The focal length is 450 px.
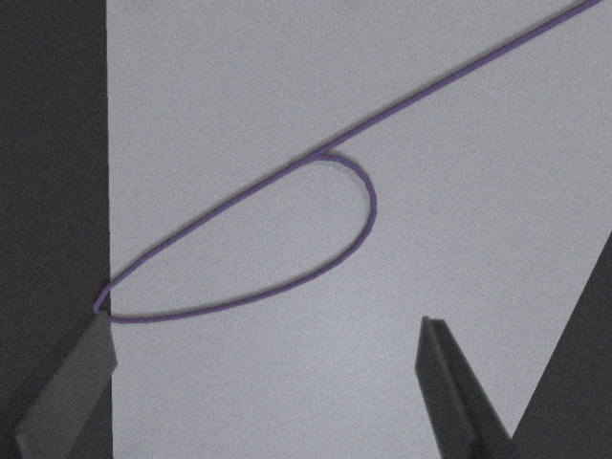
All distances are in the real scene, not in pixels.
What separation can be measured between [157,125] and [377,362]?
0.175 meters

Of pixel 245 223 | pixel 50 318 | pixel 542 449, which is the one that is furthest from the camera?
pixel 542 449

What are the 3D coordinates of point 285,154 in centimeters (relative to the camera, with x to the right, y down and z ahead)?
(-1.0, -3.5, 21.2)

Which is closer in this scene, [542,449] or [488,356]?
[488,356]

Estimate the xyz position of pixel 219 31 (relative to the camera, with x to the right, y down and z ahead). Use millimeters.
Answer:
(-36, -83, 191)

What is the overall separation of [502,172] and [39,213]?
0.227 m

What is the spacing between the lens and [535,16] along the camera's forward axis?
0.188 metres

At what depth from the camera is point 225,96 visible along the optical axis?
0.201m

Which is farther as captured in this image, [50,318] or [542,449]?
[542,449]

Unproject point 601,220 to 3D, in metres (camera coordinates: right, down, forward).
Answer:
(0.147, -0.005, 0.225)

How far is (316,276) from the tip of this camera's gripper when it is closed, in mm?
121

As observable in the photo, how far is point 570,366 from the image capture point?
0.264 meters

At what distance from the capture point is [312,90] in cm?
20.0

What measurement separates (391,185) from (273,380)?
0.443 ft

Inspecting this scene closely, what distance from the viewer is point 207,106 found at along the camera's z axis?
0.667 feet

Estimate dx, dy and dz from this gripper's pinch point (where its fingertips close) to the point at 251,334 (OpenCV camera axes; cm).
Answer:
(-2.1, 3.1, 13.9)

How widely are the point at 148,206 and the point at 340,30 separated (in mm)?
121

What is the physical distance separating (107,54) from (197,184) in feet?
0.219

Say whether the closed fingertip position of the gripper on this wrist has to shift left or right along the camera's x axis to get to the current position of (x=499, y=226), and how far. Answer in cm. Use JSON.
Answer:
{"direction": "right", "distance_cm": 10.7}

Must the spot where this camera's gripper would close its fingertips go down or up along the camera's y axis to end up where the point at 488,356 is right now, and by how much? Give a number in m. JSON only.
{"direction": "down", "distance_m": 0.044}

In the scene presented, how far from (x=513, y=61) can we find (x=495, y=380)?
0.583ft

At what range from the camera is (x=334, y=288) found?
0.793 ft

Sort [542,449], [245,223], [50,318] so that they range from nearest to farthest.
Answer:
[245,223] → [50,318] → [542,449]

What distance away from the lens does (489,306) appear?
0.246 meters

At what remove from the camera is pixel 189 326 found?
25.2cm

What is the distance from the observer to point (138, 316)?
250mm
